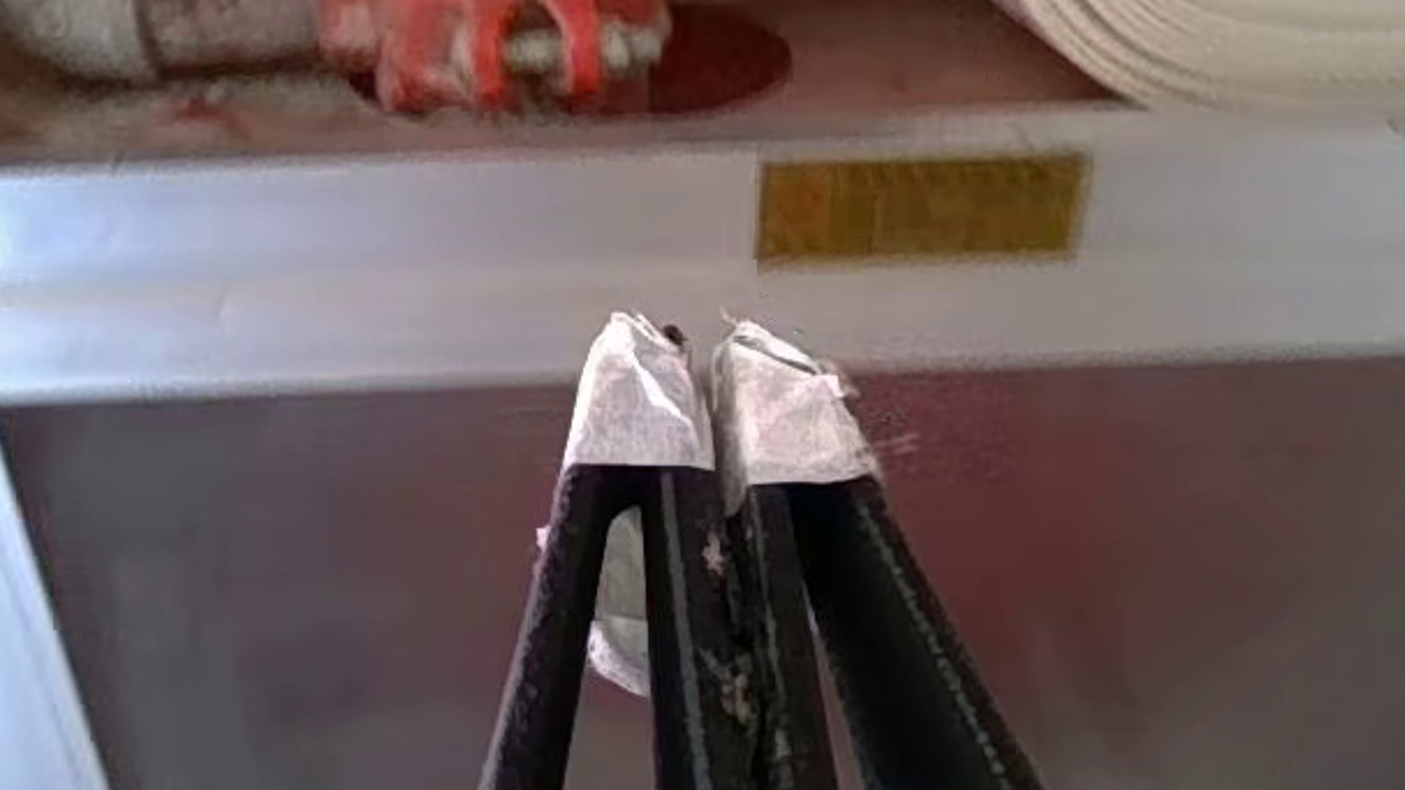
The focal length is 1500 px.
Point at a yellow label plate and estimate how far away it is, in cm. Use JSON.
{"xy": [843, 209], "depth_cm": 42.5}
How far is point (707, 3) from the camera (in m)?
0.543
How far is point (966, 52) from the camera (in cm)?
49.2
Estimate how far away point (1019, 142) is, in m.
0.417
